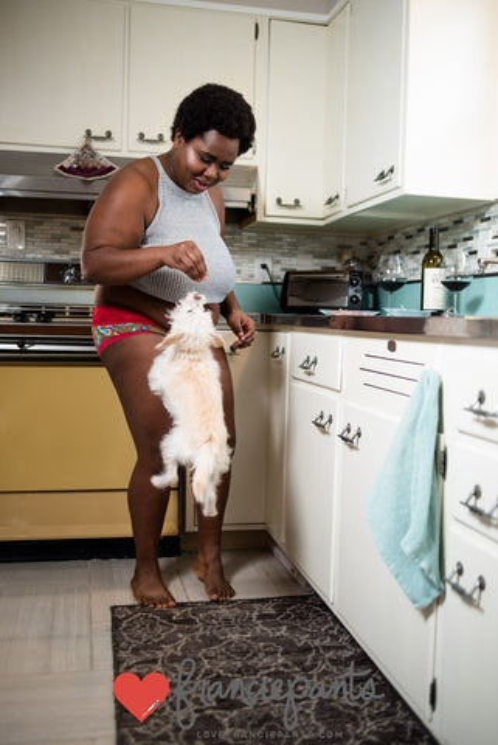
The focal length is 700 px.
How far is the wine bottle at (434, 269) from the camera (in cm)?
246.5
